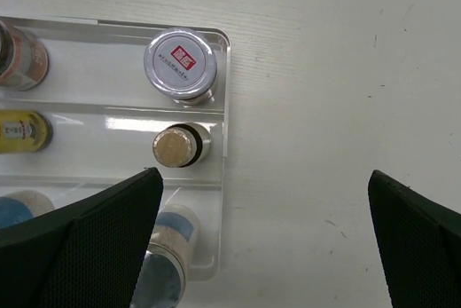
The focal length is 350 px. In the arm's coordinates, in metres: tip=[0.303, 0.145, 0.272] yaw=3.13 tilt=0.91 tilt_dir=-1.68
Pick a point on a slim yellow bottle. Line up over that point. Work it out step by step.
Slim yellow bottle: pixel (23, 131)
Spot straight below the gripper: (245, 157)
Gap right in the image: about -0.208 m
Gap up in the image: about 0.026 m
Image right, in the arm's axes = (cos(yaw), sin(yaw)) = (cos(3.13), sin(3.13)) = (-1.000, 0.012)
Image up, in the arm's axes = (-sin(yaw), cos(yaw)) = (-0.012, -1.000)
Move = gap right * image right + gap up * image up = -0.208 * (-1.000, 0.012) + 0.026 * (-0.012, -1.000) = (0.208, -0.028) m
Goal = tip + move = (0.303, 0.145) + (0.208, -0.028) = (0.511, 0.117) m
Distance to move = sqrt(0.208^2 + (-0.028)^2) = 0.210 m
Already lined up (within 0.02 m)? 0.210 >= 0.02, so no
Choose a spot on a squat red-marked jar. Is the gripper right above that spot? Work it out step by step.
Squat red-marked jar: pixel (21, 58)
Spot straight below the gripper: (245, 157)
Gap right in the image: about -0.209 m
Gap up in the image: about 0.094 m
Image right, in the arm's axes = (cos(yaw), sin(yaw)) = (cos(3.13), sin(3.13)) = (-1.000, 0.012)
Image up, in the arm's axes = (-sin(yaw), cos(yaw)) = (-0.012, -1.000)
Move = gap right * image right + gap up * image up = -0.209 * (-1.000, 0.012) + 0.094 * (-0.012, -1.000) = (0.208, -0.097) m
Goal = tip + move = (0.303, 0.145) + (0.208, -0.097) = (0.511, 0.048) m
Distance to move = sqrt(0.208^2 + (-0.097)^2) = 0.230 m
Lined up (within 0.02 m)? 0.230 >= 0.02, so no
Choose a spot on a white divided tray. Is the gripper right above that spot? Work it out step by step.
White divided tray: pixel (105, 112)
Spot straight below the gripper: (245, 157)
Gap right in the image: about -0.155 m
Gap up in the image: about 0.050 m
Image right, in the arm's axes = (cos(yaw), sin(yaw)) = (cos(3.13), sin(3.13)) = (-1.000, 0.012)
Image up, in the arm's axes = (-sin(yaw), cos(yaw)) = (-0.012, -1.000)
Move = gap right * image right + gap up * image up = -0.155 * (-1.000, 0.012) + 0.050 * (-0.012, -1.000) = (0.154, -0.052) m
Goal = tip + move = (0.303, 0.145) + (0.154, -0.052) = (0.457, 0.093) m
Distance to move = sqrt(0.154^2 + (-0.052)^2) = 0.163 m
Lined up (within 0.02 m)? 0.163 >= 0.02, so no
